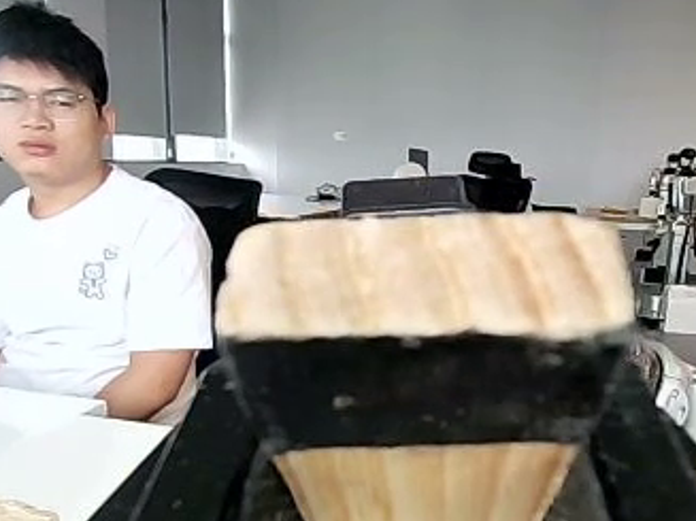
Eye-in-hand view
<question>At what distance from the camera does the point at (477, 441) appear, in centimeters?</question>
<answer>5.7 cm</answer>
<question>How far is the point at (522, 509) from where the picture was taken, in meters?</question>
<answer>0.065 m</answer>
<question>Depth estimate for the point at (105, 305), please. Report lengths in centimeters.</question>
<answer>109.2 cm</answer>
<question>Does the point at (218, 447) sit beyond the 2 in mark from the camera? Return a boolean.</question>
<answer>true</answer>
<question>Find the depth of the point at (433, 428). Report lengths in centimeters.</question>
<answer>5.7 cm</answer>
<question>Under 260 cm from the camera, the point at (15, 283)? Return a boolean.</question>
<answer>true</answer>
